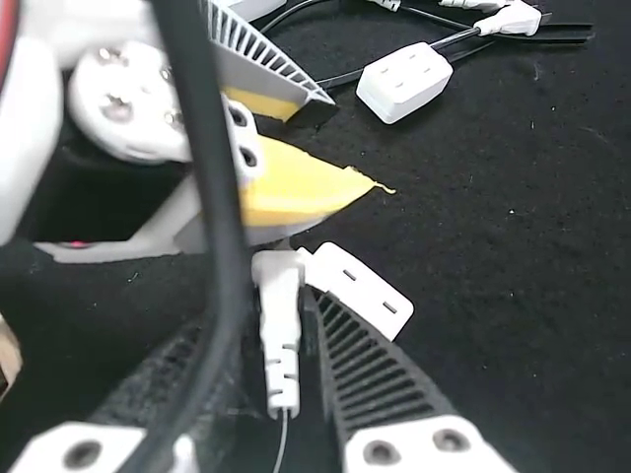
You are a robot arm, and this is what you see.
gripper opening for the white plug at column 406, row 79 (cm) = 3.2
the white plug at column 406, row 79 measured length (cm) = 5.1
